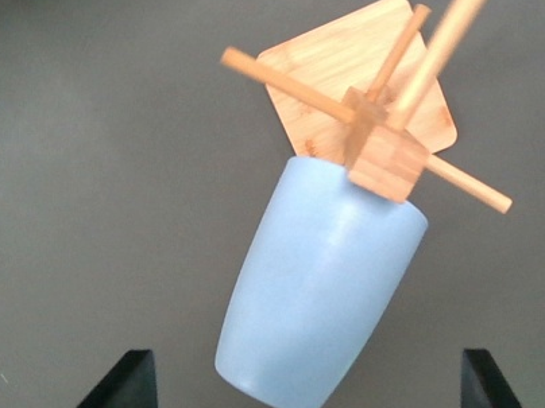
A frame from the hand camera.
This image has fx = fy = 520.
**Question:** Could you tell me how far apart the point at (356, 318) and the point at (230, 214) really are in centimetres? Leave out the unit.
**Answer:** 35.6

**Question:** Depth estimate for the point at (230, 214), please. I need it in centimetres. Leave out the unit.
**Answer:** 57.6

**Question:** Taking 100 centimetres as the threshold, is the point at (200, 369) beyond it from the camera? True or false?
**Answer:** false

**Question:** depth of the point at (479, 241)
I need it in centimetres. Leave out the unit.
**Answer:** 55.4

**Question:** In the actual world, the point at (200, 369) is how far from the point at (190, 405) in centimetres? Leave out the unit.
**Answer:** 5.0

